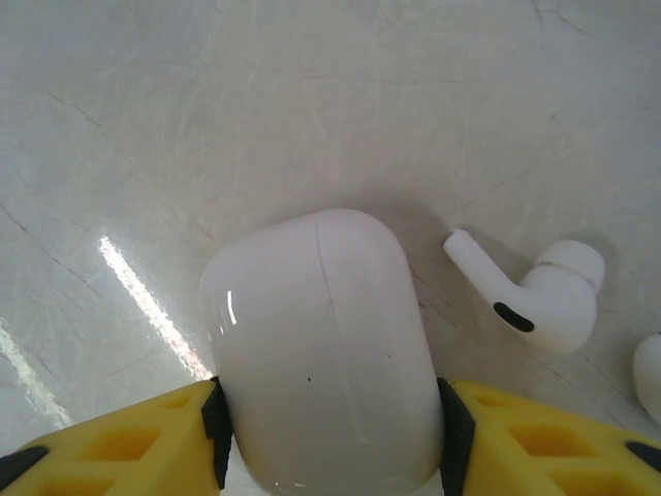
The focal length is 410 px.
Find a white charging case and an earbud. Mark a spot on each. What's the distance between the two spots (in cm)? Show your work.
White charging case: at (326, 374), depth: about 7.7 cm
Earbud: at (552, 309), depth: about 7.5 cm
Difference in the image plane: about 4.4 cm
Depth difference = 7.7 - 7.5 = 0.2 cm
Total distance = sqrt(difference in the image plane^2 + depth difference^2) = sqrt(4.4^2 + 0.2^2) = 4.4 cm
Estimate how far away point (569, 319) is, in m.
0.074
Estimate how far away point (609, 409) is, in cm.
8.8
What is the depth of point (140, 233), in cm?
10.2
